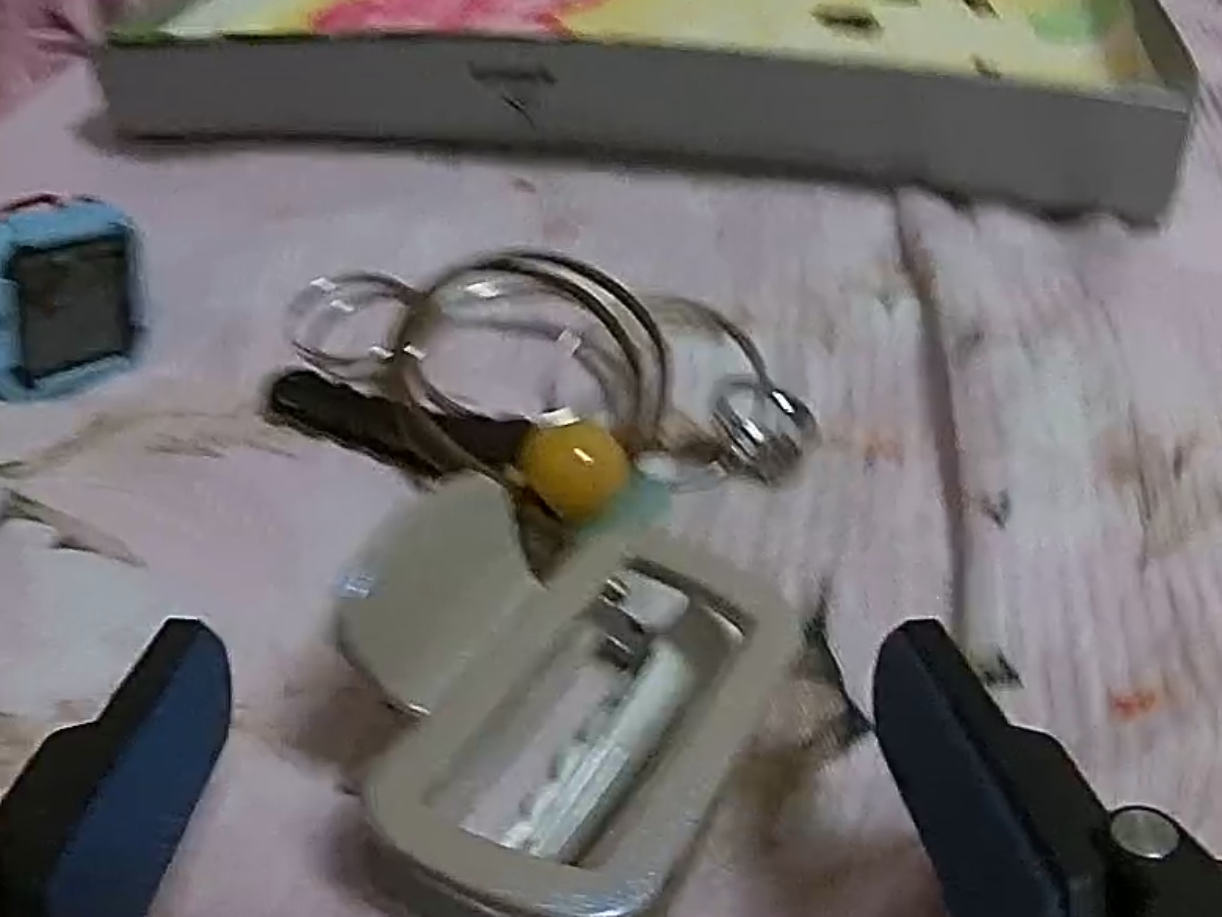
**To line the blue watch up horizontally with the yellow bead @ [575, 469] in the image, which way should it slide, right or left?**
Right.

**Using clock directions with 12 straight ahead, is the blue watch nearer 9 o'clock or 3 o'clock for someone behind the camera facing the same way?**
9 o'clock.

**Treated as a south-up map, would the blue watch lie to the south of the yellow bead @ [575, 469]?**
Yes.

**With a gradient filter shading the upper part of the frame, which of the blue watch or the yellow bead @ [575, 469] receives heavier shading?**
The blue watch.

